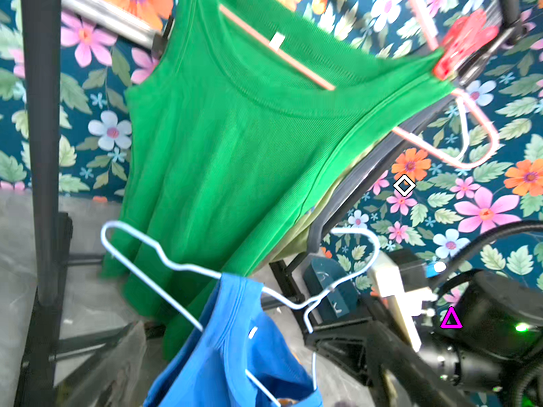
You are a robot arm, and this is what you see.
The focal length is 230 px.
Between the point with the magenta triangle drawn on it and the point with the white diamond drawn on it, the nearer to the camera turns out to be the point with the magenta triangle drawn on it.
